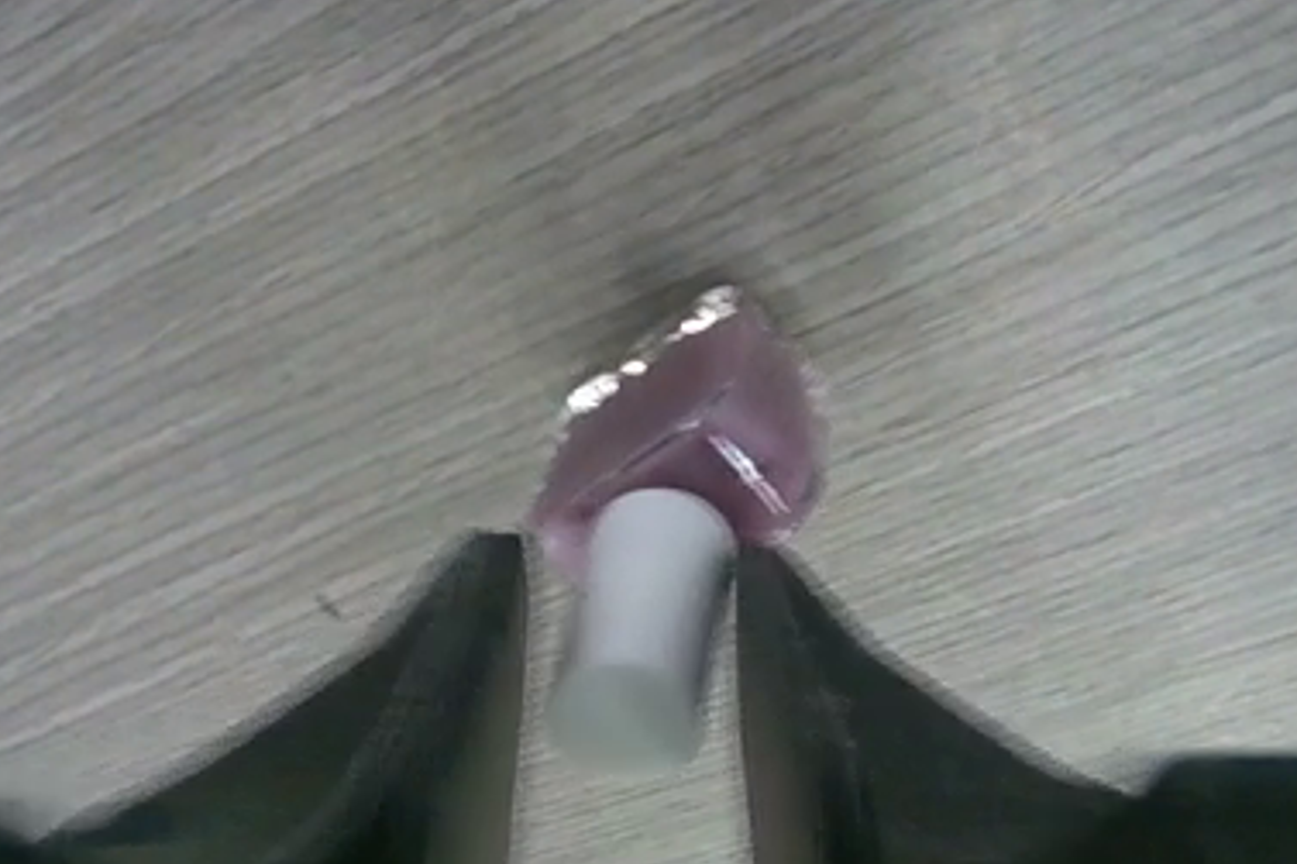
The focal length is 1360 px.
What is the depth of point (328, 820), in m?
0.072
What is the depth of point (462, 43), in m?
0.166
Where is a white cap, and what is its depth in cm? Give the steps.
Location: (627, 697)
Opposite edges: (576, 617), (711, 643)
Size in pixels = √((711 - 576)² + (643 - 617)²) = 137 px
Actual size ≈ 1.4 cm
Depth = focal length × actual size / size in pixels = 1360 × 1.4 / 137 = 13.9 cm
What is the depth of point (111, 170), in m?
0.180
